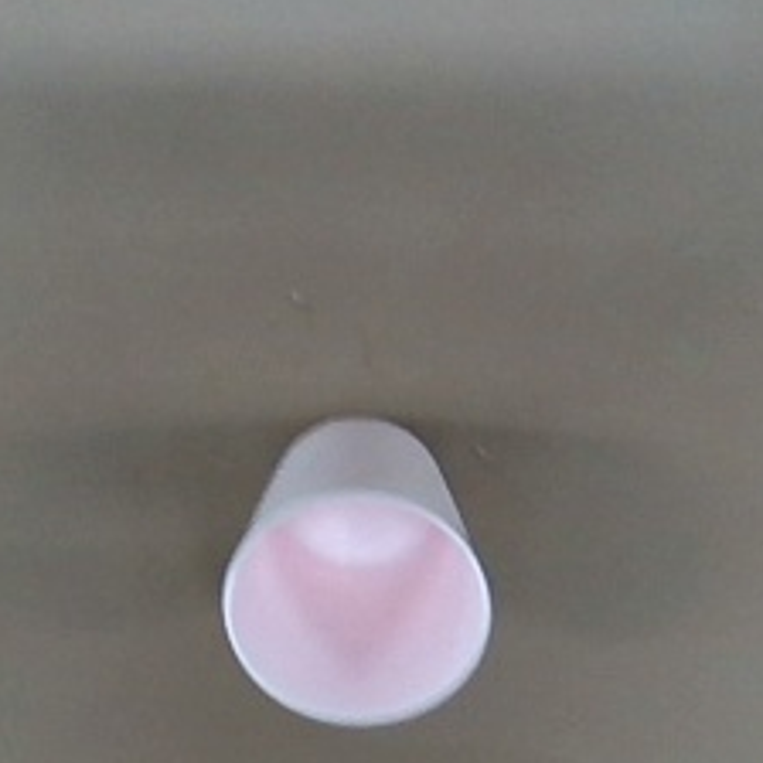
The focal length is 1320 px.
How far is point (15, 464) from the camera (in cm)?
45.2
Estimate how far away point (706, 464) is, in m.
0.447
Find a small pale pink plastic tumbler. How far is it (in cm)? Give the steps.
Pixel: (410, 631)
Endpoints: (290, 448), (405, 721)
Size in pixels = sqrt((405 - 290)^2 + (721 - 448)^2) = 296 px
Real size ≈ 9.4 cm
Depth = focal length * real size / size in pixels = 1320 * 9.4 / 296 = 41.9 cm
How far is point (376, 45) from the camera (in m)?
0.390
